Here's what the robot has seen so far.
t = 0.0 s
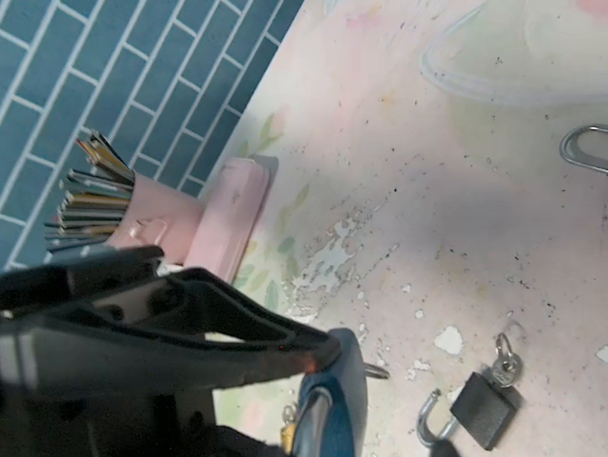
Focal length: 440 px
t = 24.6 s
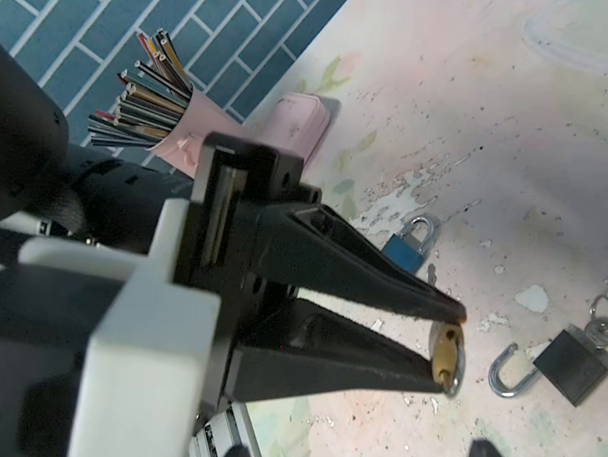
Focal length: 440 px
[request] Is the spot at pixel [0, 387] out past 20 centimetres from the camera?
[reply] No.
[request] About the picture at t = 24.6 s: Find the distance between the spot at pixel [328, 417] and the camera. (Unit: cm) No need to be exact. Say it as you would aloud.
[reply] Thirty-six centimetres.
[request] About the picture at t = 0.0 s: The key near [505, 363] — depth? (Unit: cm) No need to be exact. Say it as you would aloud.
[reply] Twenty-six centimetres.
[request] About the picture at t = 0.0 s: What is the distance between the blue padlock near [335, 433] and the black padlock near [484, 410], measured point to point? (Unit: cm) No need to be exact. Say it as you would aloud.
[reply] Eighteen centimetres.
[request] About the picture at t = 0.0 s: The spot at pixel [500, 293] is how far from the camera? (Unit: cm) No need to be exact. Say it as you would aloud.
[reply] Twenty-eight centimetres.
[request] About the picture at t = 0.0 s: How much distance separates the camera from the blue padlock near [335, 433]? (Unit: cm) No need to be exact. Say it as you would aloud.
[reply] Eleven centimetres.
